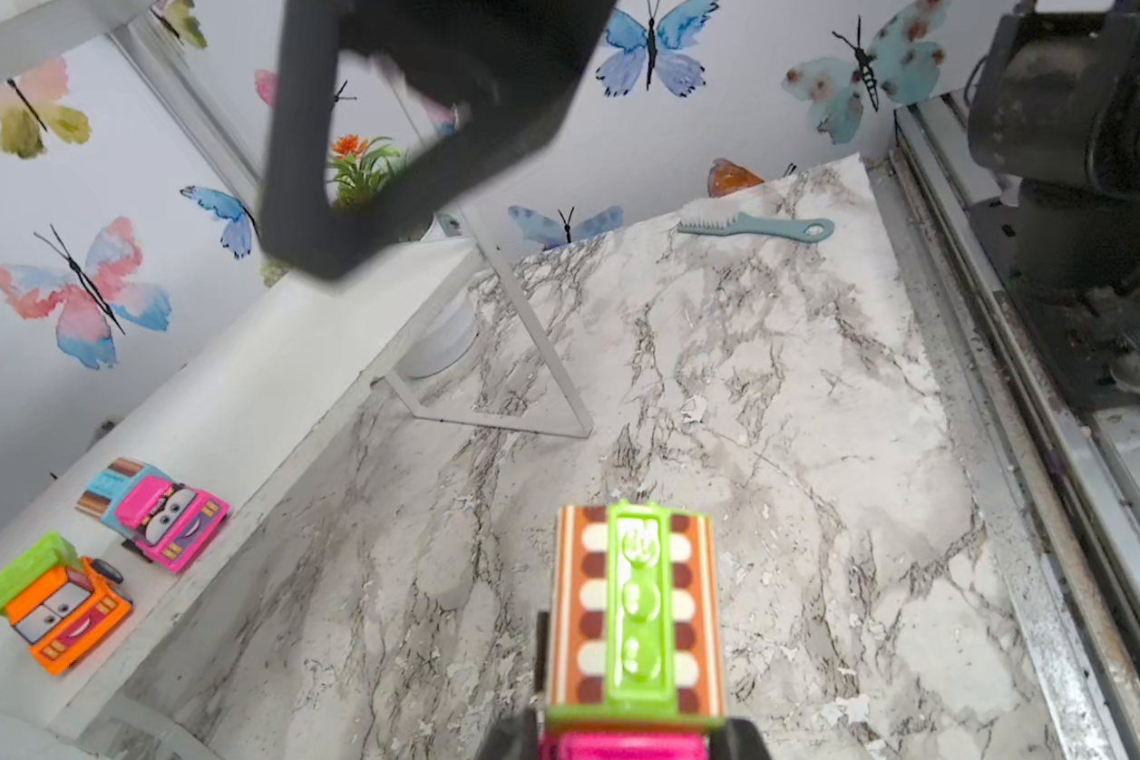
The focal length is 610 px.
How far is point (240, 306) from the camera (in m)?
0.723
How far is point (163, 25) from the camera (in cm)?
63.7
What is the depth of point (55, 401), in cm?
53.9
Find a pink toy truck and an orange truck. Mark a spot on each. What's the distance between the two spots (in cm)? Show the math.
Pink toy truck: pixel (170, 518), depth ≈ 23.7 cm
Orange truck: pixel (54, 594), depth ≈ 22.0 cm
Gap across the image ≈ 3.7 cm
Depth gap = 23.7 - 22.0 = 1.7 cm
Distance = √(gap across the image² + depth gap²) = √(3.7² + 1.7²) = 4.1 cm
